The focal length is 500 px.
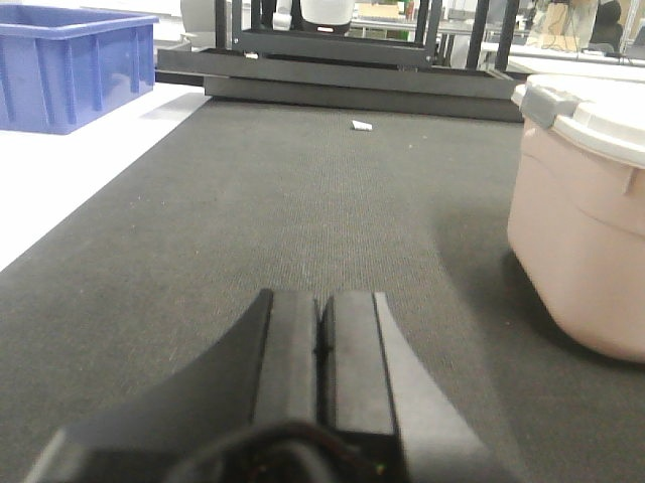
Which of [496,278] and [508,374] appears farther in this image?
[496,278]

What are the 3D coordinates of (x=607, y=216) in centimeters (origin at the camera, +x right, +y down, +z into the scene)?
(17.5, -0.2, 29.6)

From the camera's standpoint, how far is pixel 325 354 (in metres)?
0.089

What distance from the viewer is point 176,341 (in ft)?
1.053

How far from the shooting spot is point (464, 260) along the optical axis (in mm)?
454

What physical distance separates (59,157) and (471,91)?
0.761 meters

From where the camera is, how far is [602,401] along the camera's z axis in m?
0.295

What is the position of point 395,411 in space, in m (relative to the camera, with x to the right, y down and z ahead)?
(0.013, 0.029, 0.075)

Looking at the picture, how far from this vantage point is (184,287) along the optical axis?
0.377 metres

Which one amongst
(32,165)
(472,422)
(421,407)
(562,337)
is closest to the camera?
(421,407)

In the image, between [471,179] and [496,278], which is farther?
[471,179]

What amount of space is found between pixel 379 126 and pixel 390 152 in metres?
0.167

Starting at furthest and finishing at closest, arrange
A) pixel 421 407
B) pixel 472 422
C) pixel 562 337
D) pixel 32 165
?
1. pixel 32 165
2. pixel 562 337
3. pixel 472 422
4. pixel 421 407

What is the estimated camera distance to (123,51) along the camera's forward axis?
2.934ft

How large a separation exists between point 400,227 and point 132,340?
291 mm

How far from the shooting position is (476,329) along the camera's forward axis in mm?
355

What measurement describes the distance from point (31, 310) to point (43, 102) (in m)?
0.526

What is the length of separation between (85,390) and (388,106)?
88.0 cm

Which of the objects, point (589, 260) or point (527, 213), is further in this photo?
point (527, 213)

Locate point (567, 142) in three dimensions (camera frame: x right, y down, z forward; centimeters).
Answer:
(16.7, -5.0, 32.5)

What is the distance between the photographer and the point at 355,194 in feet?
1.948

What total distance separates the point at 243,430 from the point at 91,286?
34.9cm

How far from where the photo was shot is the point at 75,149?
28.41 inches
